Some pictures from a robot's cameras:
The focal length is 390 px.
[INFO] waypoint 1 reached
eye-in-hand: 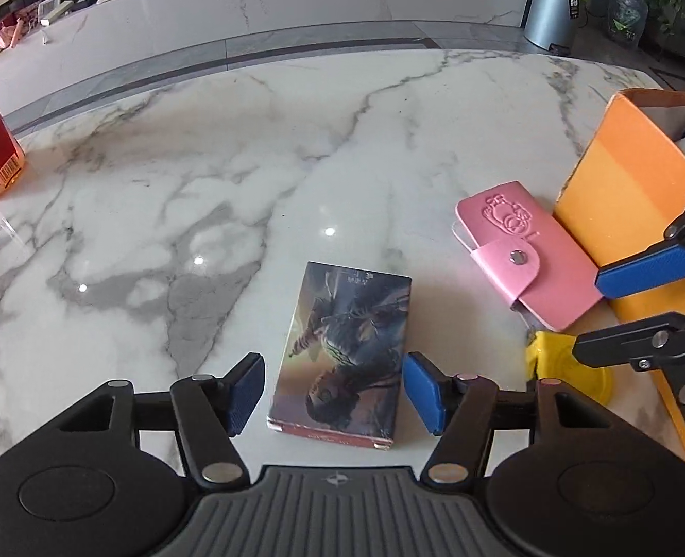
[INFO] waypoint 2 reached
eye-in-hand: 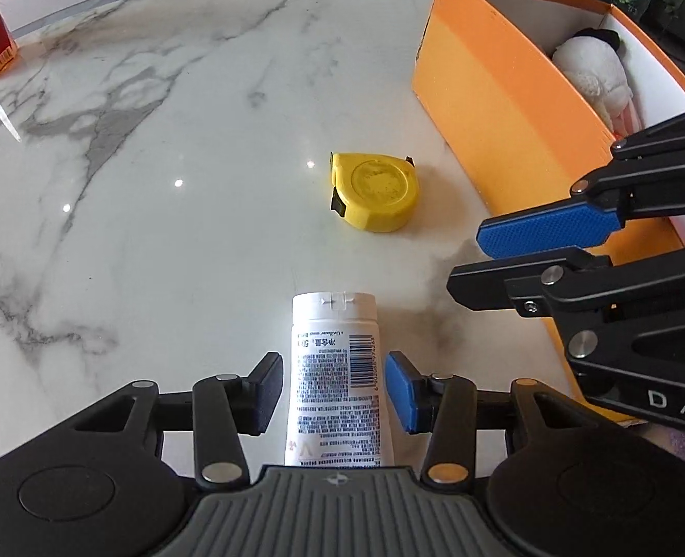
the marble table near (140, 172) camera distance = 237 mm.
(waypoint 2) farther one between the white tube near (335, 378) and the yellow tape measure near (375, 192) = The yellow tape measure.
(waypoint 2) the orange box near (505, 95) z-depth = 190 mm.
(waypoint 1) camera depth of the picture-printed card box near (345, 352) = 177 mm.
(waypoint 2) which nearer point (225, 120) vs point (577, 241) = Point (577, 241).
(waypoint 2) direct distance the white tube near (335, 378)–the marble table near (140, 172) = 195 mm.
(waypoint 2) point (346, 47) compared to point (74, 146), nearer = Point (74, 146).
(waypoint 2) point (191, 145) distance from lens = 250 mm.
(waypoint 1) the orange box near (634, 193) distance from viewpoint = 171 mm.
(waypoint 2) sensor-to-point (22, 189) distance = 224 mm.
